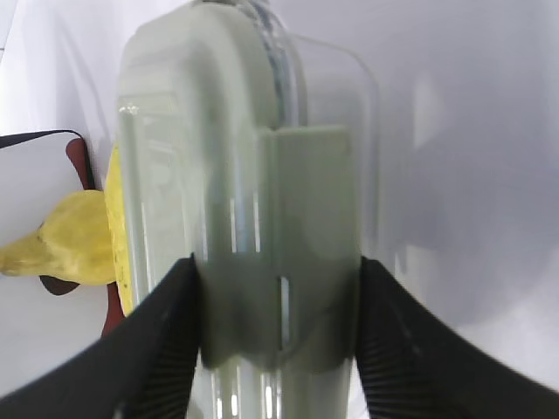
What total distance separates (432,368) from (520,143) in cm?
7.2

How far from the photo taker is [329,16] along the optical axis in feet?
0.506

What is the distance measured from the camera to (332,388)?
0.103 metres

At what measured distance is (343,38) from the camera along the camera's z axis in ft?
0.495

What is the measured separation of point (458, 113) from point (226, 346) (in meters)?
0.091

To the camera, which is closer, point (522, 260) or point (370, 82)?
point (522, 260)

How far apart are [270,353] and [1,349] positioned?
0.298 m

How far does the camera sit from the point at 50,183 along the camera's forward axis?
1.188 feet

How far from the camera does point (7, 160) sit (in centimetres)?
35.2

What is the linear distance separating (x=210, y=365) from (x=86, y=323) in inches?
11.06

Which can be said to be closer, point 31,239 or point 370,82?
point 370,82

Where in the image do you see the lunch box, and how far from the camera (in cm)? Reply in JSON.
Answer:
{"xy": [237, 175], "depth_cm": 9.8}

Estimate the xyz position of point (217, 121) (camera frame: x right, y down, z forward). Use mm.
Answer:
(-15, -17, 101)

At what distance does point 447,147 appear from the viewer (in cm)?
12.8

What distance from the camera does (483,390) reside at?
6.2 centimetres

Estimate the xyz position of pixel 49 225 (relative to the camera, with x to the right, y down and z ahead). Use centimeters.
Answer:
(-15.7, 2.1, 29.2)

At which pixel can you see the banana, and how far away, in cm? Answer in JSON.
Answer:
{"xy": [119, 236], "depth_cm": 24.9}

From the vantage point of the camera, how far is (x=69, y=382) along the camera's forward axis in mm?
65

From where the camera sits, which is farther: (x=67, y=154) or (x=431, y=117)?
(x=67, y=154)
